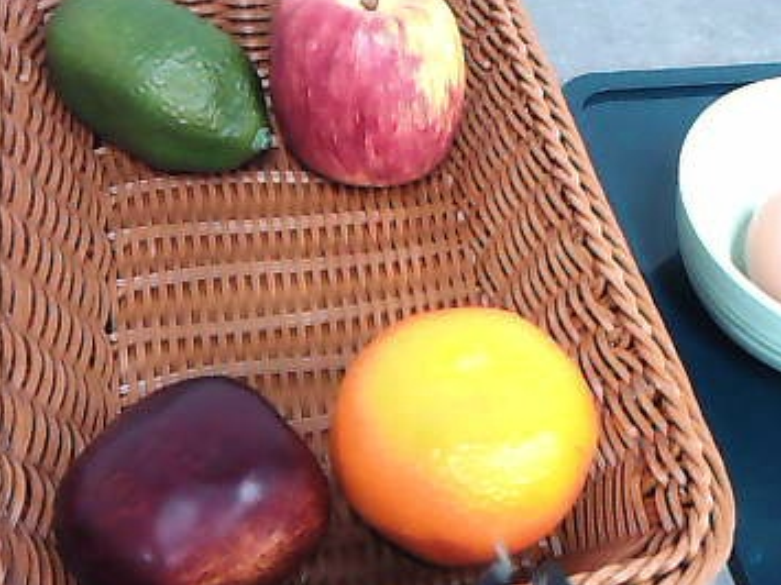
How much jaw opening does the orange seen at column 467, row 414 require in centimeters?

Approximately 7.3 cm

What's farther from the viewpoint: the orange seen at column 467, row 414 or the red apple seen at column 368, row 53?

The red apple

